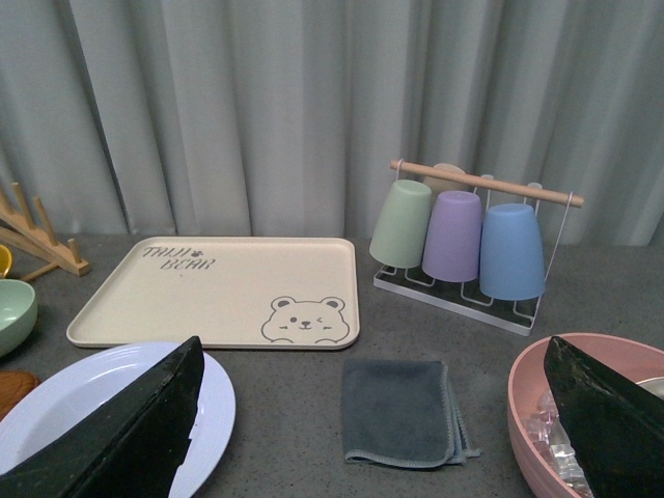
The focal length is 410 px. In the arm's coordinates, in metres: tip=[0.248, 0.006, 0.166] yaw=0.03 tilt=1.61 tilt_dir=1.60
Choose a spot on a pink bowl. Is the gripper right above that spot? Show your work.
Pink bowl: pixel (639, 362)
Spot straight below the gripper: below the image
Gap right in the image ≈ 0.281 m
Gap up in the image ≈ 0.222 m
Image right, in the arm's axes = (cos(yaw), sin(yaw)) = (cos(0.03), sin(0.03)) = (1.000, 0.030)
Image up, in the arm's axes = (-sin(yaw), cos(yaw)) = (-0.030, 1.000)
Move = gap right * image right + gap up * image up = 0.281 * (1.000, 0.030) + 0.222 * (-0.030, 1.000) = (0.274, 0.230) m
Target = tip + move = (0.248, 0.006) + (0.274, 0.230) = (0.522, 0.236) m
Length of the move = sqrt(0.274^2 + 0.230^2) = 0.358 m
Lined up (within 0.02 m)? 0.358 >= 0.02, so no
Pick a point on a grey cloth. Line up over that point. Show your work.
Grey cloth: pixel (402, 420)
Spot straight below the gripper: below the image
Gap right in the image ≈ 0.057 m
Gap up in the image ≈ 0.216 m
Image right, in the arm's axes = (cos(yaw), sin(yaw)) = (cos(0.03), sin(0.03)) = (1.000, 0.030)
Image up, in the arm's axes = (-sin(yaw), cos(yaw)) = (-0.030, 1.000)
Move = gap right * image right + gap up * image up = 0.057 * (1.000, 0.030) + 0.216 * (-0.030, 1.000) = (0.051, 0.218) m
Target = tip + move = (0.248, 0.006) + (0.051, 0.218) = (0.299, 0.224) m
Length of the move = sqrt(0.051^2 + 0.218^2) = 0.224 m
Already lined up (within 0.02 m)? 0.224 >= 0.02, so no
